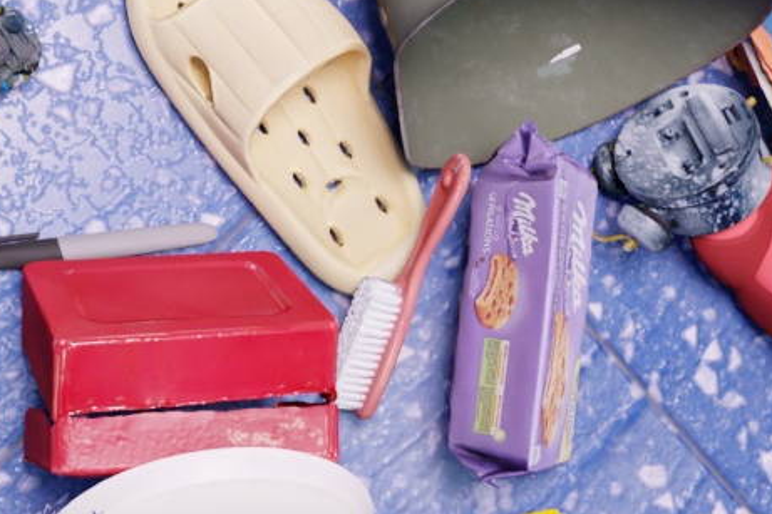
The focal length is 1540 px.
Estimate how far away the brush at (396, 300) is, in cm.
88.4
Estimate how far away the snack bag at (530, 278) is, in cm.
91.0
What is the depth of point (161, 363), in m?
0.767
